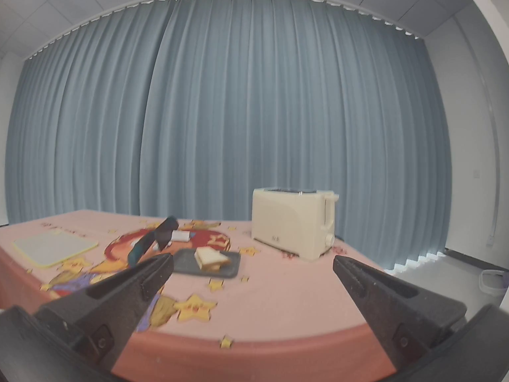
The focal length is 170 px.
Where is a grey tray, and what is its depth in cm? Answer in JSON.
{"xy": [185, 263], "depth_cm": 33.5}
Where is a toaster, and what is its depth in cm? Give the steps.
Pixel: (293, 221)
Opposite edges: (292, 253), (296, 190)
Size in pixels = √((296 - 292)² + (253 - 190)²) = 63 px
True size ≈ 15.9 cm
Depth = focal length × true size / size in pixels = 170 × 15.9 / 63 = 42.9 cm
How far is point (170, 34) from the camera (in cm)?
118.8
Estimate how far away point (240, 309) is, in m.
0.221
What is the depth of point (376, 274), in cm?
6.6
